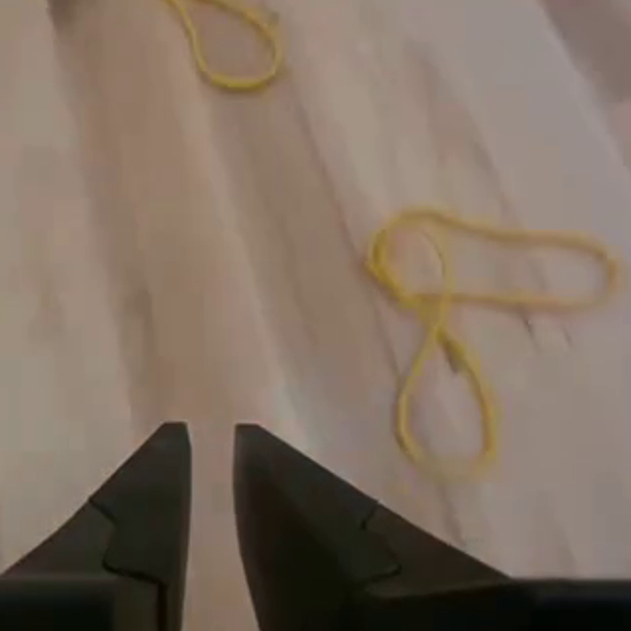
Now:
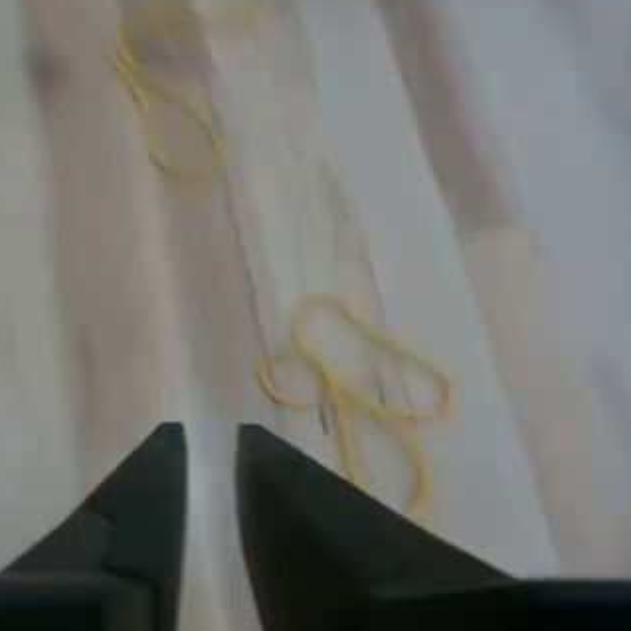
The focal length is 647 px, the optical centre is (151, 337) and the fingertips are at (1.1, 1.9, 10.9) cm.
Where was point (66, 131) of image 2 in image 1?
[96, 57]
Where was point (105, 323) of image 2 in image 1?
[159, 266]
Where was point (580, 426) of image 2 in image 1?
out of view
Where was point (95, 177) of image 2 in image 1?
[134, 102]
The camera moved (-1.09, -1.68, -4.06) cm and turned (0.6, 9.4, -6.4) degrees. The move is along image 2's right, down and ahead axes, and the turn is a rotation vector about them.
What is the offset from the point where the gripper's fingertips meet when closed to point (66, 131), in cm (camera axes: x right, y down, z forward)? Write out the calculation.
In image 1: (96, 57)
Lens distortion: small
Corrected for the turn = (96, 57) rotated by (-0.6, -9.4, 6.4) degrees = (20, 48)
Shift in y = 48 - 131 = -83 px
Pixels from centre = 48 - 337 = -289 px
Depth = (focal length × move down - pixels from centre × move ahead) / shift = (647 × (-1.68) - (-289) × (-4.06)) / (-83) = (-1086.96 - 1173.34) / (-83) = -2260.3 / (-83) = 27.2 cm
Right of the camera = (x - centre x) × depth / focal length = (66 - 151) × 27.2 / 647 = -3.6 cm
Down from the camera = (y - centre y) × depth / focal length = (131 - 337) × 27.2 / 647 = -8.7 cm
From the fingertips = (right, down, depth) - fingertips = (-3.6, -8.7, 27.2) - (1.1, 1.9, 10.9) = (-4.7, -10.6, 16.3) cm
Would closing now pinch that exact spot? no
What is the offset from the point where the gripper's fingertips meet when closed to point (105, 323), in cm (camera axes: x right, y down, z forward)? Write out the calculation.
In image 1: (159, 266)
Lens distortion: small
Corrected for the turn = (159, 266) rotated by (-0.6, -9.4, 6.4) degrees = (60, 268)
Shift in y = 268 - 323 = -55 px
Pixels from centre = 268 - 337 = -69 px
Depth = (focal length × move down - pixels from centre × move ahead) / shift = (647 × (-1.68) - (-69) × (-4.06)) / (-55) = (-1086.96 - 280.14) / (-55) = -1367.1 / (-55) = 24.9 cm
Right of the camera = (x - centre x) × depth / focal length = (105 - 151) × 24.9 / 647 = -1.8 cm
Down from the camera = (y - centre y) × depth / focal length = (323 - 337) × 24.9 / 647 = -0.5 cm
From the fingertips = (right, down, depth) - fingertips = (-1.8, -0.5, 24.9) - (1.1, 1.9, 10.9) = (-2.9, -2.4, 14.0) cm
Would closing now pinch that exact spot? no
